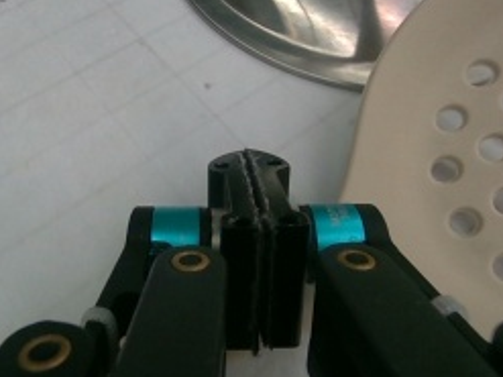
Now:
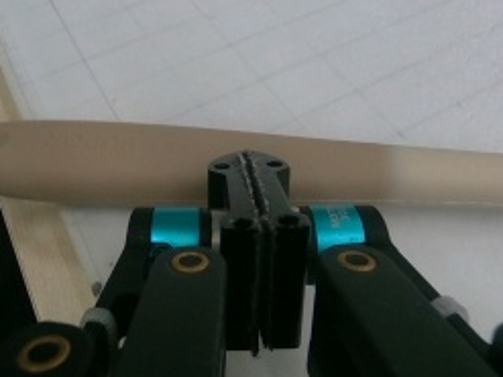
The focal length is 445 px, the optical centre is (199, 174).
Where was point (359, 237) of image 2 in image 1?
on the gripper
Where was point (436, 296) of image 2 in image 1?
on the gripper
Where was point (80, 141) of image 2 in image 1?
out of view
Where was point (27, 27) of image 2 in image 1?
out of view
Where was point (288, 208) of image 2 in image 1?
on the gripper
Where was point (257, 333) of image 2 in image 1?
on the gripper
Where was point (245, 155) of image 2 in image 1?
on the gripper
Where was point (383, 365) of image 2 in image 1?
on the gripper
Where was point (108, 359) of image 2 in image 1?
on the gripper
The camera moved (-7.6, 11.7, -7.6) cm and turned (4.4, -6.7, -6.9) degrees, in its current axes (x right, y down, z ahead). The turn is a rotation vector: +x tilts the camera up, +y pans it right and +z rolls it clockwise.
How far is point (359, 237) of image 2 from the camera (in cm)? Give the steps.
Same point in image 1: it moves with the camera, so can't triangulate
Depth ≈ 7.3 cm
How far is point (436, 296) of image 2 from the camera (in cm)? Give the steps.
Same point in image 1: it moves with the camera, so can't triangulate
Depth ≈ 6.4 cm
